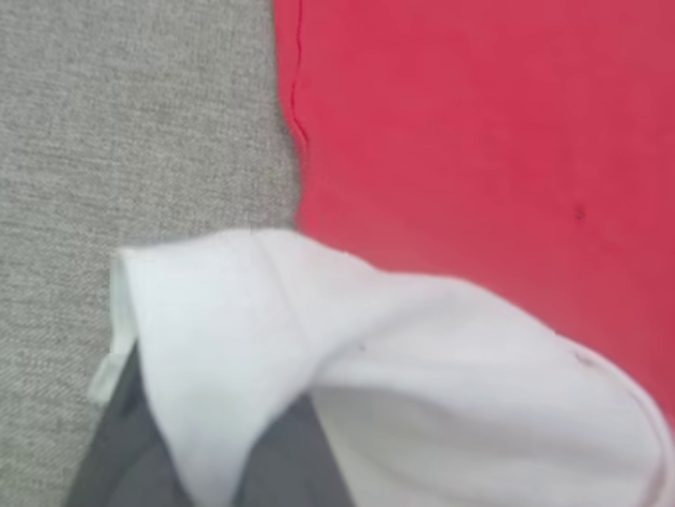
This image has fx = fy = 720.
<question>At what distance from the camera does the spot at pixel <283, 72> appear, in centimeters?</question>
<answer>19.3 centimeters.</answer>
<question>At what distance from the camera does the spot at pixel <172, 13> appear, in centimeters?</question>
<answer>19.3 centimeters.</answer>
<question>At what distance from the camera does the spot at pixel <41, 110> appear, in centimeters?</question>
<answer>16.9 centimeters.</answer>
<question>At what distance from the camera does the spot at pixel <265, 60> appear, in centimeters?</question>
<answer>19.4 centimeters.</answer>
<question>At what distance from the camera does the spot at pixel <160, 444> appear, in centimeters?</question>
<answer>7.4 centimeters.</answer>
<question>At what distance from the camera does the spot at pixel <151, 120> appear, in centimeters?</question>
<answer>17.6 centimeters.</answer>
